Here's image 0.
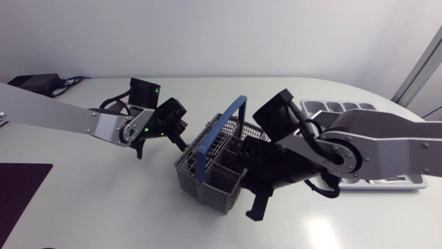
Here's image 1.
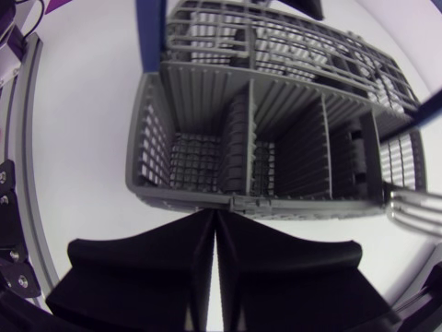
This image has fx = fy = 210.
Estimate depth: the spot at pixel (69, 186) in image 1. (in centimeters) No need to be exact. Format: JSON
{"answer_cm": 20}
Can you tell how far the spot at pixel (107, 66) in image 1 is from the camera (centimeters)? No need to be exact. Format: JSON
{"answer_cm": 24}
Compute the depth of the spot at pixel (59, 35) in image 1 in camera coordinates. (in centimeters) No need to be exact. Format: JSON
{"answer_cm": 26}
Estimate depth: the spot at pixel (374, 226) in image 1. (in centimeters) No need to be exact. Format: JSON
{"answer_cm": 22}
